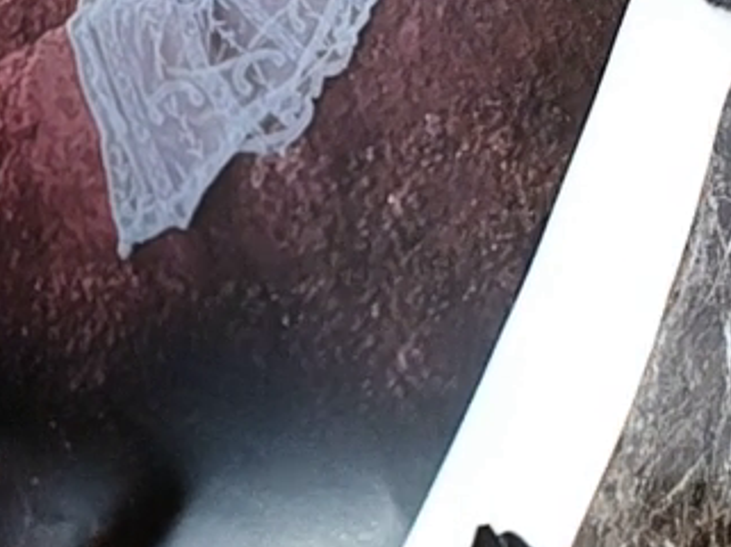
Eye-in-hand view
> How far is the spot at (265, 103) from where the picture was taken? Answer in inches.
5.3 inches
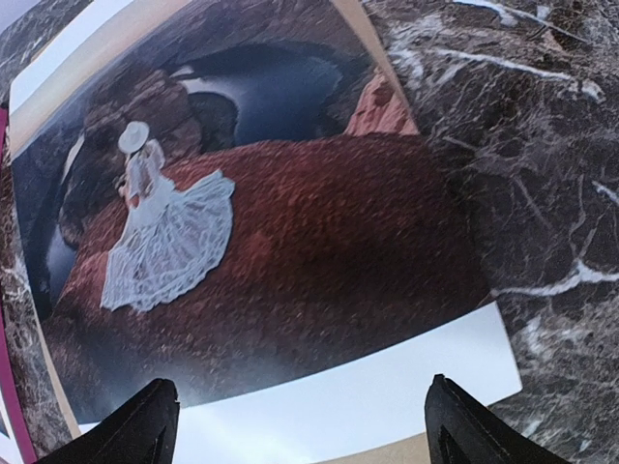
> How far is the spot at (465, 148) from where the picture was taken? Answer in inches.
5.6 inches
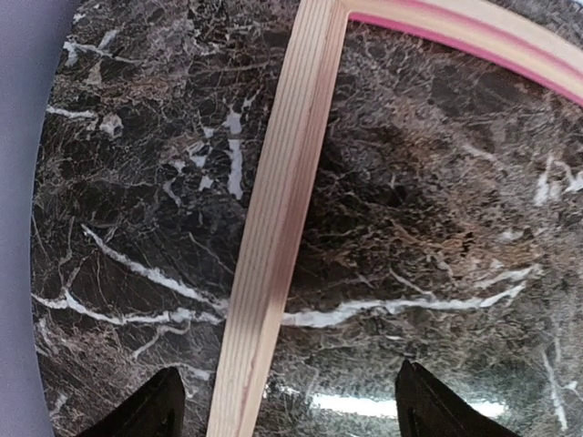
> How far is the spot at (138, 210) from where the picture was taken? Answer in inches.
5.5 inches
